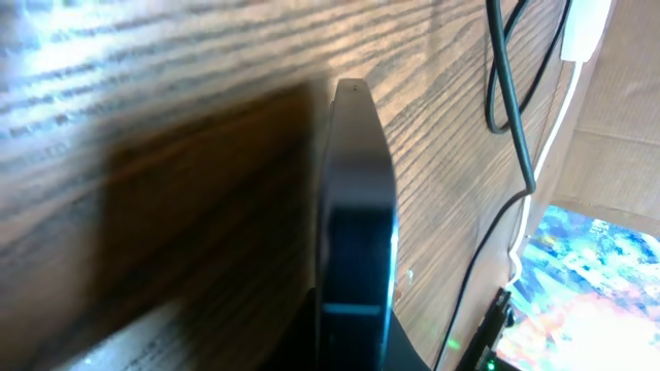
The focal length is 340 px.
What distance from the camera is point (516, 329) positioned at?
1.133 meters

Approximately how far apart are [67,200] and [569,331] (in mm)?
1298

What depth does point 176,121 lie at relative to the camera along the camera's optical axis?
68 millimetres

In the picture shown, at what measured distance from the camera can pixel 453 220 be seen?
0.240 metres

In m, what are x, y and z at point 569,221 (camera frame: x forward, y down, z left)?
(0.861, 0.090, -0.620)

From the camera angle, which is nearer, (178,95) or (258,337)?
(178,95)

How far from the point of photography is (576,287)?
3.046ft

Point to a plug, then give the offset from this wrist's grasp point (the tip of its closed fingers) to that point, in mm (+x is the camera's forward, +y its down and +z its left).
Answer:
(581, 37), offset (234, -182, -249)

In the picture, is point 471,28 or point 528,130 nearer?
point 471,28

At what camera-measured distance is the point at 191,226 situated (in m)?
0.078

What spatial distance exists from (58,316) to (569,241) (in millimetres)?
1079

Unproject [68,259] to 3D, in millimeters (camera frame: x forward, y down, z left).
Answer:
(61, 13, 48)

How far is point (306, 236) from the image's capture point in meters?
0.113

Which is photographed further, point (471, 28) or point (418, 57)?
point (471, 28)

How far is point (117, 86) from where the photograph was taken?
5.9 centimetres

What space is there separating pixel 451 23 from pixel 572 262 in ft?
3.318

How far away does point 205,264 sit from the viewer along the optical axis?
0.085 m

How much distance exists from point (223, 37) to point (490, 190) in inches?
11.10
